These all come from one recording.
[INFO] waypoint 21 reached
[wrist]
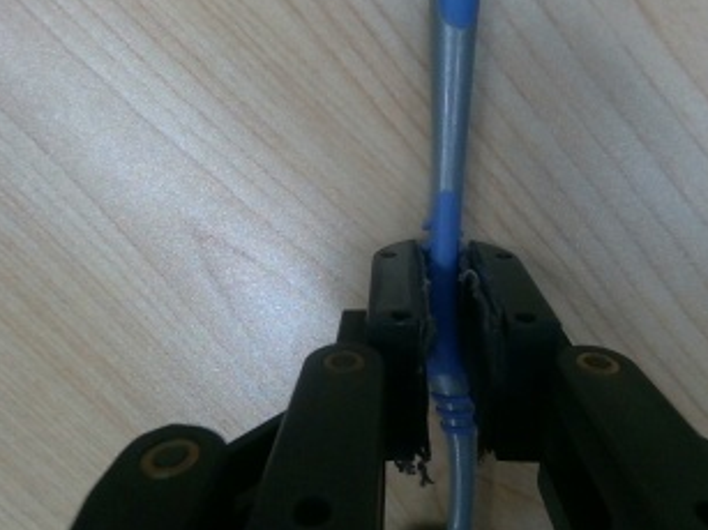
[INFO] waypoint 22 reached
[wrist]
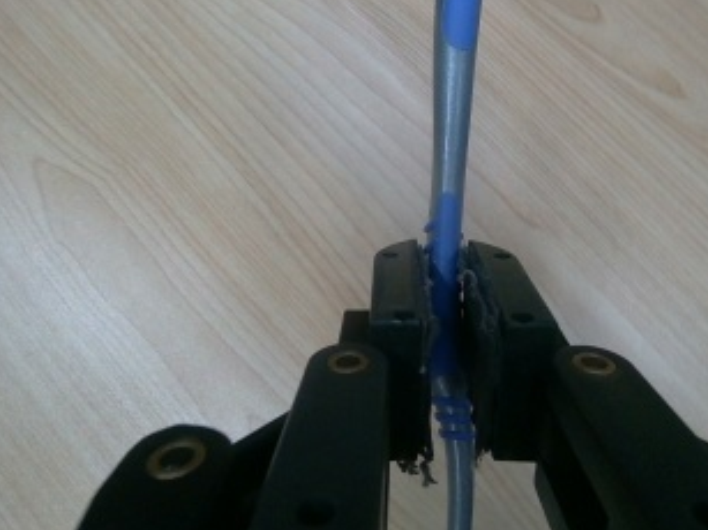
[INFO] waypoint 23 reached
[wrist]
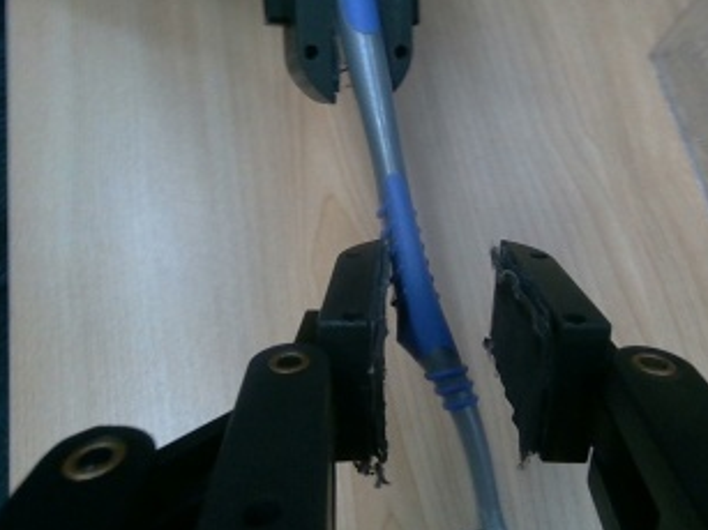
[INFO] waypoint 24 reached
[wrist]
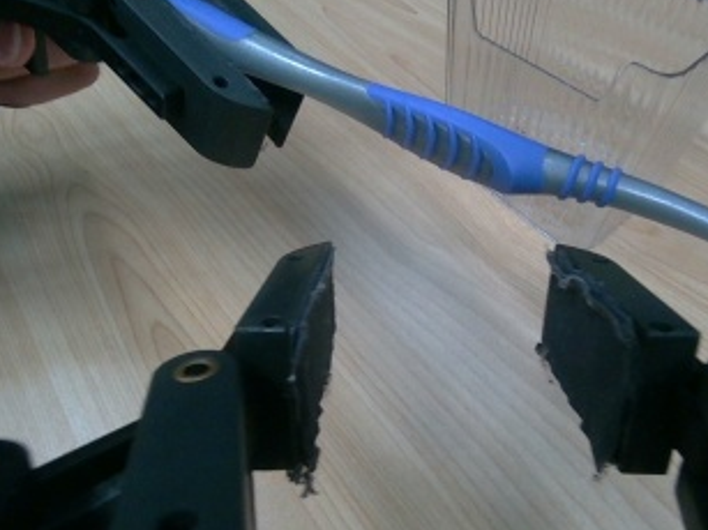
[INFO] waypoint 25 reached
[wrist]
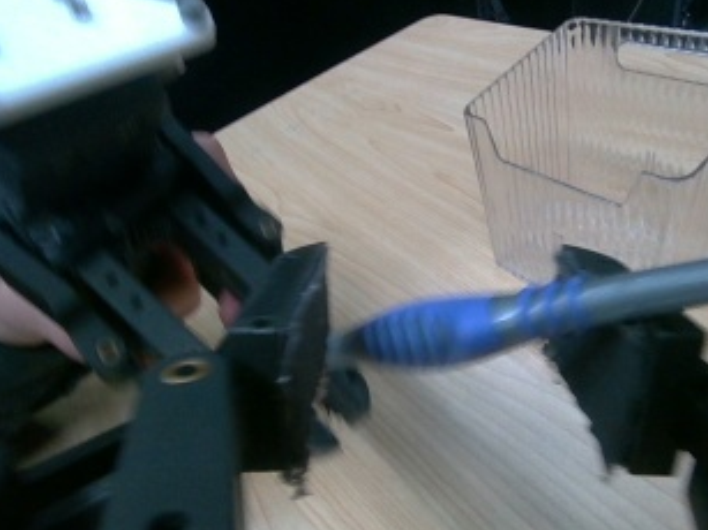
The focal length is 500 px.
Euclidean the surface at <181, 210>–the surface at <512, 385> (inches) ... 6.8
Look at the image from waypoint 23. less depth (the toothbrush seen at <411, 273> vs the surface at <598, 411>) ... surface at <598, 411>
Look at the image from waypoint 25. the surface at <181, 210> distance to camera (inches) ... 6.4
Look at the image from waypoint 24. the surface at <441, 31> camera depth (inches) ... 14.8
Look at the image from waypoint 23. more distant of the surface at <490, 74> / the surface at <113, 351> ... surface at <490, 74>
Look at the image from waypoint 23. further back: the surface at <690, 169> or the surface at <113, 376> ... surface at <690, 169>
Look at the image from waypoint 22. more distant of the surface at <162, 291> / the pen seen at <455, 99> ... surface at <162, 291>
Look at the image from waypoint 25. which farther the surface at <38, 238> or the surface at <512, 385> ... surface at <512, 385>
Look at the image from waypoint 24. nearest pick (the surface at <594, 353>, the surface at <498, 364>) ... surface at <594, 353>
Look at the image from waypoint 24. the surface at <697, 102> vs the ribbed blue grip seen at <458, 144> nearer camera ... ribbed blue grip seen at <458, 144>
